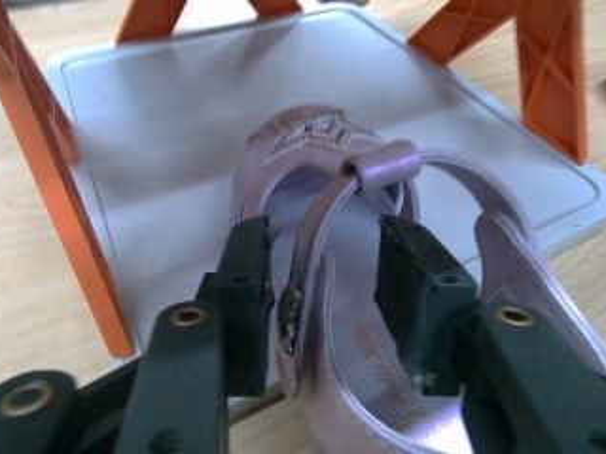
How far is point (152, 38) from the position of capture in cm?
28.3

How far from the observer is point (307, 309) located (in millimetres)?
81

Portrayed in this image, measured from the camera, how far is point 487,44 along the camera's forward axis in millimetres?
330

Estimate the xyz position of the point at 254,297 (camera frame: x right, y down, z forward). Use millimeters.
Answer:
(-9, 13, 72)

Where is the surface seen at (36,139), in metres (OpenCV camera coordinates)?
(-0.077, -0.025, 0.114)

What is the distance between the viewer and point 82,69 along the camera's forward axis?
10.08 inches

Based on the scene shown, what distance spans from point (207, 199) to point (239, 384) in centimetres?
12.7

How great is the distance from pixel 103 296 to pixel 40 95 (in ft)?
0.25

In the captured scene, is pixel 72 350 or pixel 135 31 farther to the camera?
pixel 135 31

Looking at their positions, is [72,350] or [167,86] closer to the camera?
[72,350]

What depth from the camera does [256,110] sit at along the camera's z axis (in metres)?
0.24

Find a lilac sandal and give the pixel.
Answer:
(311, 142)

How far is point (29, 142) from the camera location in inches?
4.48

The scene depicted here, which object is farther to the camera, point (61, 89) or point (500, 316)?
point (61, 89)

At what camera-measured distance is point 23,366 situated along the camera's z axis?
0.468ft

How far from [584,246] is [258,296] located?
188 mm

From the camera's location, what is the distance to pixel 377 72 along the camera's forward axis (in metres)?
0.27

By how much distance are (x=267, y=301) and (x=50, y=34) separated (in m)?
0.34
